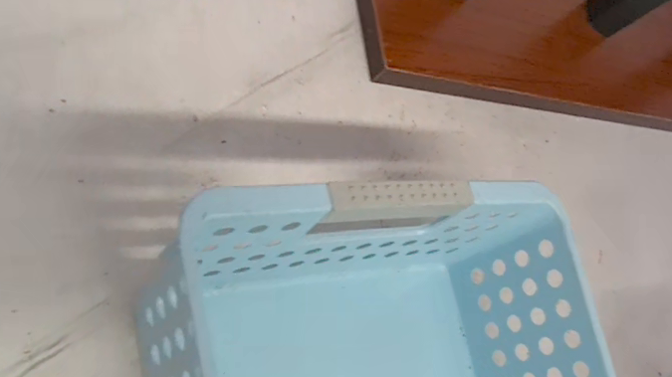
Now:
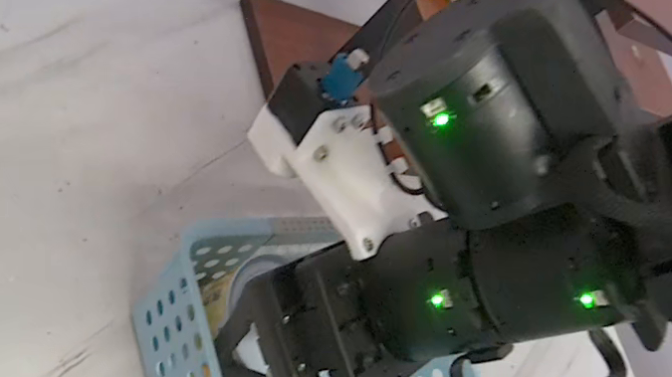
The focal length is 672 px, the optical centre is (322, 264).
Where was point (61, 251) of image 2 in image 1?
[43, 195]
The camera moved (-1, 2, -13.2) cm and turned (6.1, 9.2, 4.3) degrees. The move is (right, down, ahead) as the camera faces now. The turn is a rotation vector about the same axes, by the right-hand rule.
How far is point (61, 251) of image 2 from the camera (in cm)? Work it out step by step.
In image 1: (43, 195)
Lens distortion: small
Corrected for the turn = (43, 195) rotated by (-6.1, -9.2, -4.3) degrees = (-95, 291)
Disparity in x = -95 - 61 = -156 px
Pixels from centre = -95 - 322 = -417 px
Depth = (focal length * move right - pixels from centre * move ahead) / disparity = (672 * (-1) - (-417) * (-13.2)) / (-156) = (-672 - 5504.4) / (-156) = -6176.4 / (-156) = 39.6 cm
